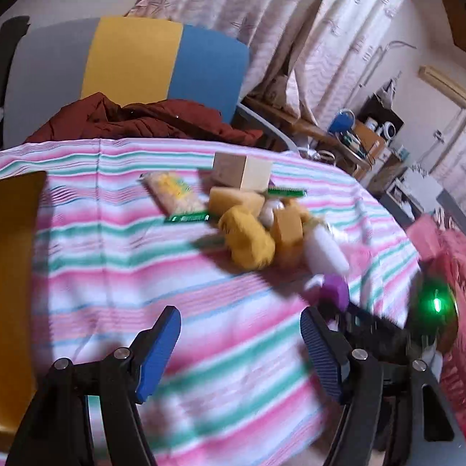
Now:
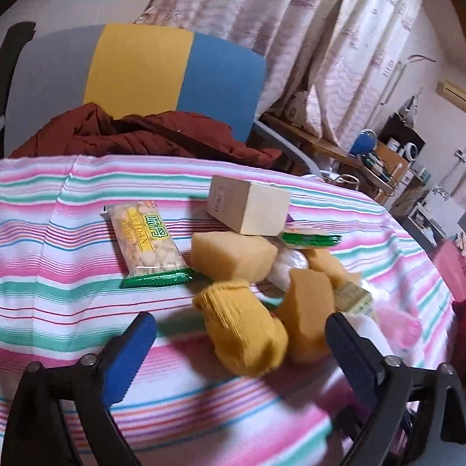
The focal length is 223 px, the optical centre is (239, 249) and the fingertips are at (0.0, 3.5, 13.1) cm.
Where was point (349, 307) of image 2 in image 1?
[313, 228]
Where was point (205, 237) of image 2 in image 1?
[219, 190]
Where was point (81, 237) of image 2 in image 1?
[125, 195]
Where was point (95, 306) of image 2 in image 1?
[148, 235]
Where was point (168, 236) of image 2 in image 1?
[192, 191]
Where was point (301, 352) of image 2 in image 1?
[284, 255]
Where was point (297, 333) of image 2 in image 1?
[280, 243]
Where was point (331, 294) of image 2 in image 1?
[301, 223]
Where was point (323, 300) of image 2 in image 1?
[295, 224]
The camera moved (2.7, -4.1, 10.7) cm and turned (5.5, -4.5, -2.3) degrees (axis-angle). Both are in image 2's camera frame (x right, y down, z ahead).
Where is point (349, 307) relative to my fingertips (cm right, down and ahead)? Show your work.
In image 1: (313, 228)
Lens distortion: too large to triangulate
Depth by eye ≈ 15.9 cm
Right of the camera ≈ 8.8 cm
Down from the camera ≈ 4.7 cm
Offset = (right, down, depth) - fingertips = (8.8, 4.7, 15.9) - (0.0, 3.5, 13.1) = (8.8, 1.2, 2.8) cm
Is that point where the fingertips would close? no
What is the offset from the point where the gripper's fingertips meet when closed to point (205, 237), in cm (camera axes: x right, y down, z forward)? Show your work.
In image 1: (219, 190)
Lens distortion: small
Without the rotation = (219, 190) rotated by (-5.5, 4.5, 2.3) degrees = (239, 212)
Shift in x = 239 - 205 = 34 px
Pixels from centre = 239 - 239 = 0 px
Depth = (focal length × move right - pixels from centre × move ahead) / shift = (223 × 2.7 - 0 × 10.7) / 34 = (602.1 - 0) / 34 = 602.1 / 34 = 17.7 cm
Right of the camera = (x - centre x) × depth / focal length = (205 - 239) × 17.7 / 223 = -2.7 cm
Down from the camera = (y - centre y) × depth / focal length = (237 - 249) × 17.7 / 223 = -1.0 cm
Offset = (right, down, depth) - fingertips = (-2.7, -1.0, 17.7) - (0.0, 3.5, 13.1) = (-2.7, -4.5, 4.6) cm
Is that point where the fingertips would close? no
